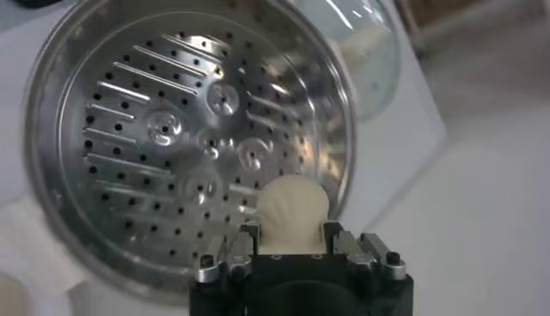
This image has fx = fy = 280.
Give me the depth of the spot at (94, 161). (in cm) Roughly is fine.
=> 27cm
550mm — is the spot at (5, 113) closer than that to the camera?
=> yes
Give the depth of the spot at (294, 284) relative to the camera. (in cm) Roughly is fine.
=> 13cm
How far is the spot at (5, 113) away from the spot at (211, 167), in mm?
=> 188mm
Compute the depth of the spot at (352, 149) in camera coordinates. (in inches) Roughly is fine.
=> 13in
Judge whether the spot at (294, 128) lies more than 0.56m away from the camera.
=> no
